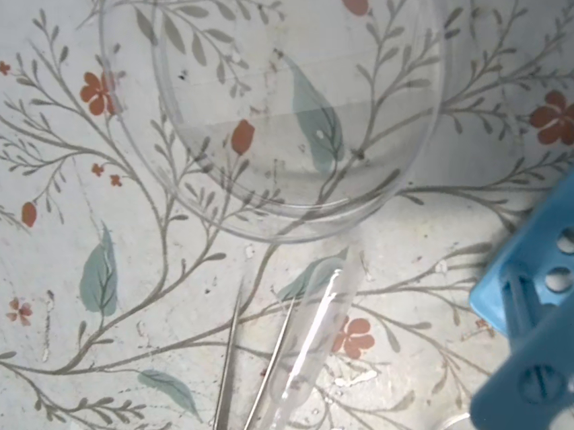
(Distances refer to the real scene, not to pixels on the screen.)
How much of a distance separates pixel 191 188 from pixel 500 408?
0.380 feet

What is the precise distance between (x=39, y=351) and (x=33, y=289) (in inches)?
0.94

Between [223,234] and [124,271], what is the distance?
40 millimetres

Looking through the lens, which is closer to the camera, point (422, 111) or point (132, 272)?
point (422, 111)

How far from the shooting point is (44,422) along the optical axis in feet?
0.686

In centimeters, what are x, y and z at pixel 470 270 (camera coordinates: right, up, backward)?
(5.5, -1.6, -12.9)

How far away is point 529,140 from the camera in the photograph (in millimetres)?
114

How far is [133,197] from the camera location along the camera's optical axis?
0.167 meters

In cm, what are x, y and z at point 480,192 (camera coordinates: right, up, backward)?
(5.6, 0.6, -12.2)

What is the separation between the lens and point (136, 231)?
6.68 inches

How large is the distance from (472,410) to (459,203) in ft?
0.215

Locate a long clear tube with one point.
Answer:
(313,336)

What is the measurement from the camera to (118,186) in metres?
0.168

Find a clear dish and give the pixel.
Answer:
(271,43)

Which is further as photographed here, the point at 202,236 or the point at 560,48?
the point at 202,236

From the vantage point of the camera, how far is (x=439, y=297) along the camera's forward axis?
0.441 ft

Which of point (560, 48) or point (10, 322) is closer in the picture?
point (560, 48)

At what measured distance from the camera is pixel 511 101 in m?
0.113

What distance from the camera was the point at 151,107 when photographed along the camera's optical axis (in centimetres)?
15.6
